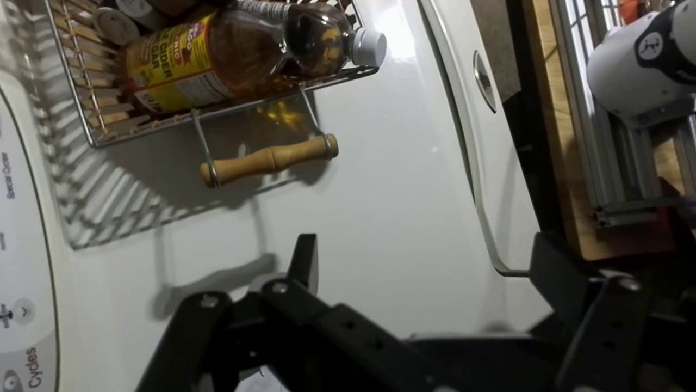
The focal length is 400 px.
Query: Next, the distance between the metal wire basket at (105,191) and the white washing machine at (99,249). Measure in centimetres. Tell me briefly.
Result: The metal wire basket at (105,191) and the white washing machine at (99,249) are 5.9 centimetres apart.
